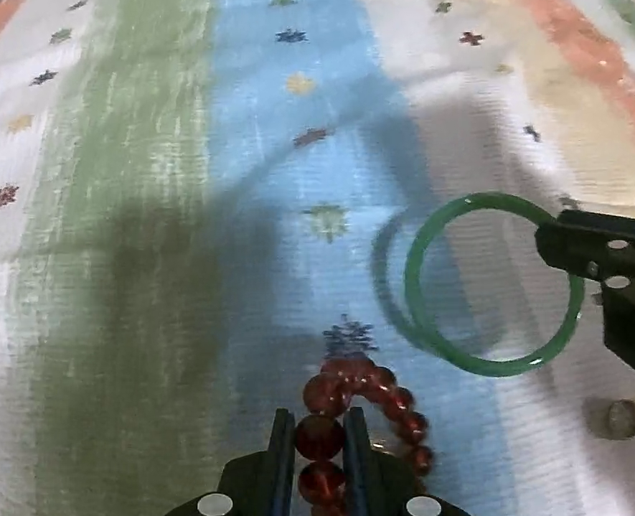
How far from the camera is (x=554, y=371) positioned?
178mm

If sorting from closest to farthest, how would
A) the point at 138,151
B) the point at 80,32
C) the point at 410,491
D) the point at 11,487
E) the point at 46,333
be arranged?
1. the point at 410,491
2. the point at 11,487
3. the point at 46,333
4. the point at 138,151
5. the point at 80,32

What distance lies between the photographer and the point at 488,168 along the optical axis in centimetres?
23.5

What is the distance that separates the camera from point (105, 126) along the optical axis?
0.242 meters

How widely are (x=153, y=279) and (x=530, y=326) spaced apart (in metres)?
0.177

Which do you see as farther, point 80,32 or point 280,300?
point 80,32

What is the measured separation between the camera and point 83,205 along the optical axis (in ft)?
0.695

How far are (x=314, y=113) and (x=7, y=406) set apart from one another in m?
0.226

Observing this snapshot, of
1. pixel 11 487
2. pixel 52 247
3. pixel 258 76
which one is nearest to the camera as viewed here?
pixel 11 487

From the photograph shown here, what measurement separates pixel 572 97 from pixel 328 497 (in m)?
0.333

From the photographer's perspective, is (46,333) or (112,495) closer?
(112,495)

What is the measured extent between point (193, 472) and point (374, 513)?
0.346ft

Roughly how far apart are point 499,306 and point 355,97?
0.153 metres

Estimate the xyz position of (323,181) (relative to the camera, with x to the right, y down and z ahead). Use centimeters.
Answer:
(0.3, -3.9, 22.2)

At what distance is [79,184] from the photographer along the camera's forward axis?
0.719ft

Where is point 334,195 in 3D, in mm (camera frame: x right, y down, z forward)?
(9, -31, 218)

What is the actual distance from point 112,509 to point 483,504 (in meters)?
0.150

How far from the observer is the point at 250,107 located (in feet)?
0.834

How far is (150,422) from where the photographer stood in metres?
0.159

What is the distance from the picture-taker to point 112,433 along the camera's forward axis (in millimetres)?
155

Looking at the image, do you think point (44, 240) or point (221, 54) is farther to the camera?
point (221, 54)

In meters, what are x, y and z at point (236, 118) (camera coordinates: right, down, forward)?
(-0.047, -0.083, 0.249)

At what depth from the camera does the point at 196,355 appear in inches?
6.94
